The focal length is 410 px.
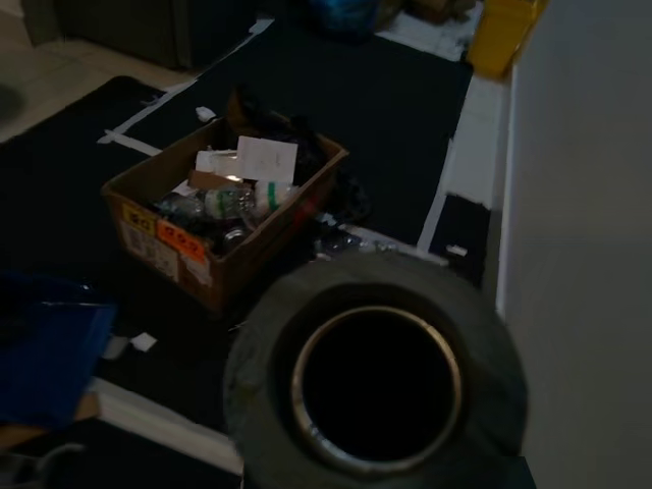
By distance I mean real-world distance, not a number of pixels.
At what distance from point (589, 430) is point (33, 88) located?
4.534ft

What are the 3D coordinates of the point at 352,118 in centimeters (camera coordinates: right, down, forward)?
(8.1, -36.9, 123.9)

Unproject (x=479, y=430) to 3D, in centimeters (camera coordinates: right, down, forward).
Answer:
(4.7, 5.8, 12.7)

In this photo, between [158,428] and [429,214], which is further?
[429,214]

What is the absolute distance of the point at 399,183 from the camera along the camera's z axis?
3.516ft

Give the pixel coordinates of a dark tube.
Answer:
(376,382)

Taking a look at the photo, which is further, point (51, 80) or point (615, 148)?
point (51, 80)

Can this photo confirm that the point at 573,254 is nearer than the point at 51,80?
Yes

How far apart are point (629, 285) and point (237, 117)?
70.9cm

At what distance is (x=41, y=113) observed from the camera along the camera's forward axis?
1.021 metres

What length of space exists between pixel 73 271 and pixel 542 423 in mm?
795

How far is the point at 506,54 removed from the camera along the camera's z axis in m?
1.534

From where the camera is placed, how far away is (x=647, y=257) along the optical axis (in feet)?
1.614

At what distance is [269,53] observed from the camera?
1.419m

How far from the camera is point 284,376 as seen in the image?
14.3 centimetres

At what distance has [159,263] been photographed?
0.738 meters

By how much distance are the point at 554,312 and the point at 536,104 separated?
70.5 centimetres

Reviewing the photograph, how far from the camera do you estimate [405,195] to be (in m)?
1.045
